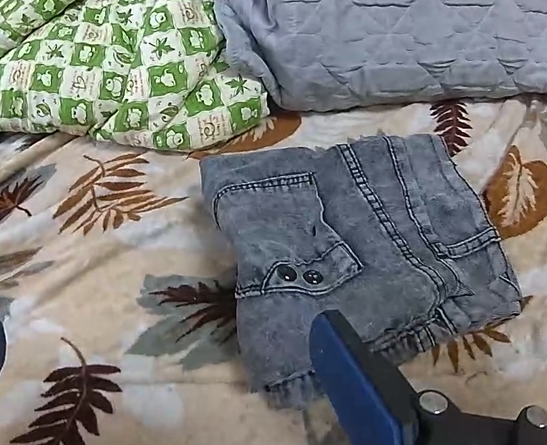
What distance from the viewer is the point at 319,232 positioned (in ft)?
1.062

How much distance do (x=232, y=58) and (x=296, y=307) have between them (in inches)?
11.81

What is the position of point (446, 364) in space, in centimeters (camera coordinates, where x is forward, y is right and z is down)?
(28.7, 13.7, 10.5)

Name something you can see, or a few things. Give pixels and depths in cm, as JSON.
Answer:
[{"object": "green checked quilt", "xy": [96, 61], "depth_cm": 44.0}, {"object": "leaf-patterned blanket", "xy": [69, 408], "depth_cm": 25.9}, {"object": "grey washed-denim pants", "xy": [355, 252], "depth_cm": 30.9}]

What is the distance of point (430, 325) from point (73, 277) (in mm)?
304

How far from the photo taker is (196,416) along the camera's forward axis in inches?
10.45

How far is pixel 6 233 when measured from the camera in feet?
1.210

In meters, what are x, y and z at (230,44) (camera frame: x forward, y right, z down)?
(0.441, -0.042, -0.199)

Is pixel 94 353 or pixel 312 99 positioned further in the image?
pixel 312 99

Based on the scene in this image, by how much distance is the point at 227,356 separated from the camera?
0.985 feet

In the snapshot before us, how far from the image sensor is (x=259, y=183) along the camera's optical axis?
0.351m

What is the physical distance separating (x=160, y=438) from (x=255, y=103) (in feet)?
1.222

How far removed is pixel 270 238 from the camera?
0.311m

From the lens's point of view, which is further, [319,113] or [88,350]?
[319,113]

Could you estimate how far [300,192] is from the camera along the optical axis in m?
0.347

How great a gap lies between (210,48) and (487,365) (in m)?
0.430

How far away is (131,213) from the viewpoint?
0.409 m
